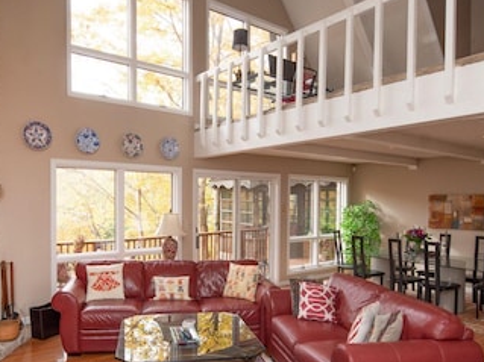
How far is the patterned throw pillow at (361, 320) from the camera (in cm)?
279.7
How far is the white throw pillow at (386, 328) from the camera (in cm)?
271.3
